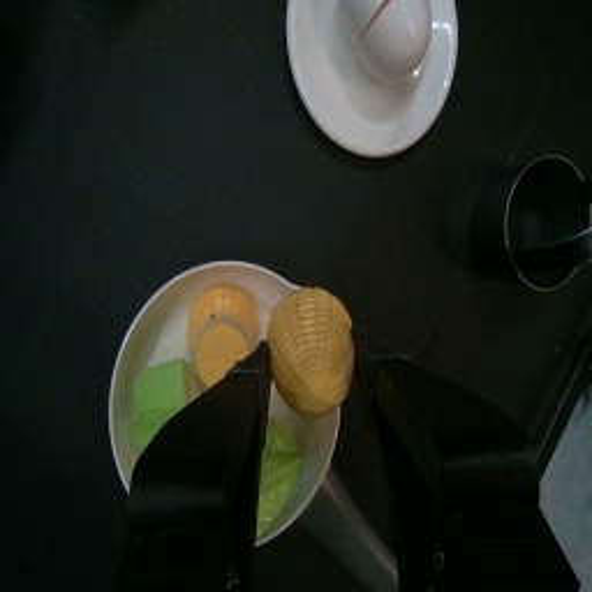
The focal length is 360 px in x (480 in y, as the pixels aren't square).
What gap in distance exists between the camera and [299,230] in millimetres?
218

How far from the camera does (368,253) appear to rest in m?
0.226

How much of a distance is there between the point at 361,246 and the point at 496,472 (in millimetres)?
162

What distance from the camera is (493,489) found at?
7.0 cm

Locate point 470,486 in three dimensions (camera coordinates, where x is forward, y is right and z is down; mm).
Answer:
(70, 34, 28)

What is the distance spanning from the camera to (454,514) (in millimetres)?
70

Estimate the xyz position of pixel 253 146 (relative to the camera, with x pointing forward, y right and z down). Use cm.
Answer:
(20.9, -2.5, -6.6)

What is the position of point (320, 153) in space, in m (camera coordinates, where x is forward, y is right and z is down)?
(0.215, 0.014, -0.065)

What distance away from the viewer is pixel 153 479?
0.071m

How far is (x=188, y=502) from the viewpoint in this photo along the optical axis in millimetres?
70

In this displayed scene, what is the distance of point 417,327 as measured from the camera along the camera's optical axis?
0.773 ft

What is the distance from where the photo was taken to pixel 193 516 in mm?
69

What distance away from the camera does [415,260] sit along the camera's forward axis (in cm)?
23.1
